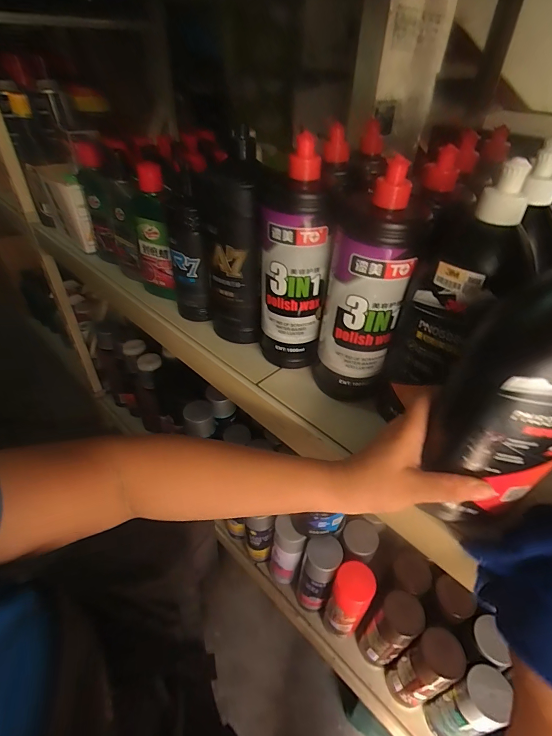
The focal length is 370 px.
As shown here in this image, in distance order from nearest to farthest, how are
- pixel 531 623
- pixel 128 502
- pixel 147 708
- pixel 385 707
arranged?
pixel 531 623 → pixel 128 502 → pixel 147 708 → pixel 385 707

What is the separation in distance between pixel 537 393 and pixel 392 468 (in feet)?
0.370

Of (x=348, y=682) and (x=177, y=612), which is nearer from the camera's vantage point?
(x=177, y=612)

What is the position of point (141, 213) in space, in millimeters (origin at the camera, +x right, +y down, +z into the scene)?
(-185, -213, 505)

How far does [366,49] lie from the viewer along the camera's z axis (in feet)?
1.862

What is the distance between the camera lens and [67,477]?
0.286m

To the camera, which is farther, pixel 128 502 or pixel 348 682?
pixel 348 682

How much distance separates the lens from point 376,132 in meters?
0.447

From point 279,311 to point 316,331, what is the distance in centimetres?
5.2

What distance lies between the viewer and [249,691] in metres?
0.745

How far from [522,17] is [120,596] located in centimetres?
210.5

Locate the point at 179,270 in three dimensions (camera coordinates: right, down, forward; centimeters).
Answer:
(-12.7, -12.8, 48.5)

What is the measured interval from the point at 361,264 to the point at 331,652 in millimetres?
726

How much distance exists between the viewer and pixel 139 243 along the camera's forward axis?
0.530 metres

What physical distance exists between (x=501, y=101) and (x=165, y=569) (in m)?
1.219

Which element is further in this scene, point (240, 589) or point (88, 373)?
point (88, 373)

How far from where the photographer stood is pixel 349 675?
2.206 feet

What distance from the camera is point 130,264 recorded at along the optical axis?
0.604 m

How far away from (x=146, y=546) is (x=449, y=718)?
1.733ft

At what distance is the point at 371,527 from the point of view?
66.9cm

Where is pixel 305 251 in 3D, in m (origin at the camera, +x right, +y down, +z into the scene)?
(0.029, -0.113, 0.357)

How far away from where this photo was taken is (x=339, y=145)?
41.4 centimetres

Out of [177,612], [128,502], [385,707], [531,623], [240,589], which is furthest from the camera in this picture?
[240,589]
